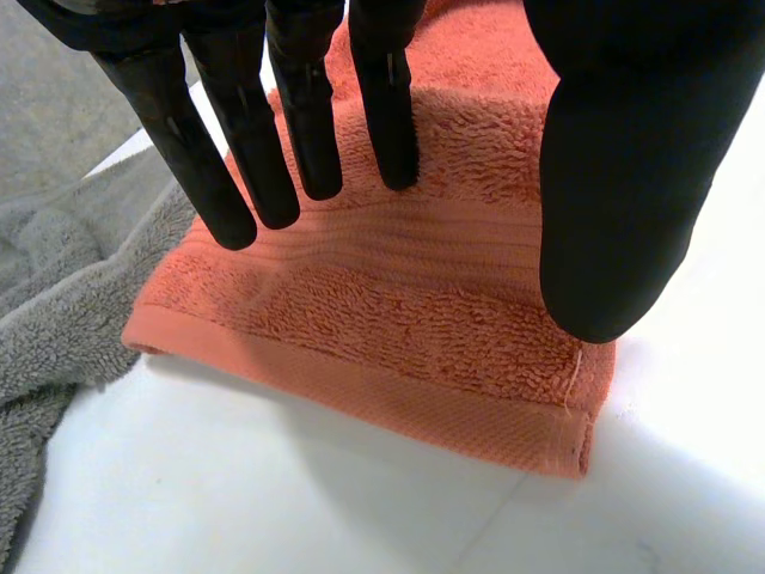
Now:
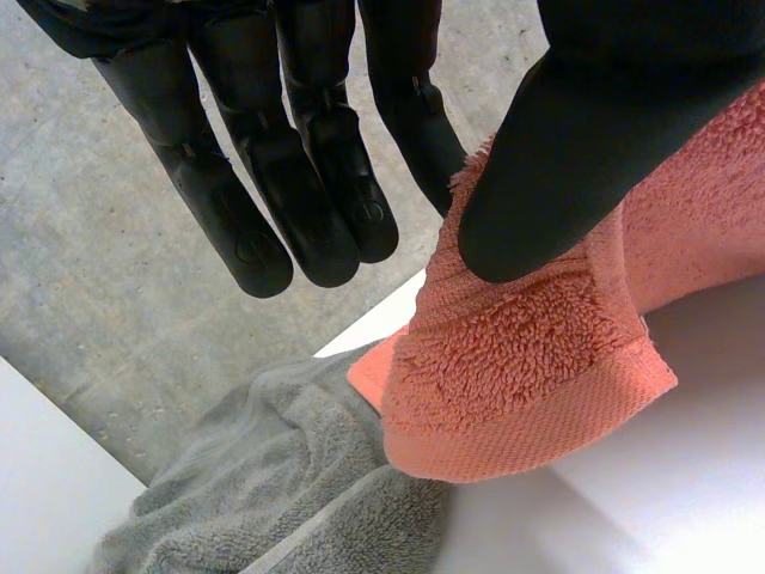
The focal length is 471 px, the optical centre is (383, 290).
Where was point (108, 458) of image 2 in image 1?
out of view
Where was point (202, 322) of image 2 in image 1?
out of view
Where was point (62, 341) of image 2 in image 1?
out of view
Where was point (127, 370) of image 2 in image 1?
out of view
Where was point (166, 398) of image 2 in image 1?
out of view
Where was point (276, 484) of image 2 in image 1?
out of view
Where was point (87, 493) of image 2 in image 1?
out of view
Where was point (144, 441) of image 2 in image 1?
out of view
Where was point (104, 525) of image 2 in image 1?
out of view
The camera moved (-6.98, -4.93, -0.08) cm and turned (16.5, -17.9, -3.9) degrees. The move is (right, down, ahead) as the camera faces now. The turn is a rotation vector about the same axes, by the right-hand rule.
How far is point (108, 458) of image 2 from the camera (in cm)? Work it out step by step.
In image 1: out of view, so can't triangulate
Estimated depth ≈ 51.4 cm
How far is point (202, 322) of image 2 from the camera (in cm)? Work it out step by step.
In image 1: out of view, so can't triangulate
Estimated depth ≈ 53.8 cm
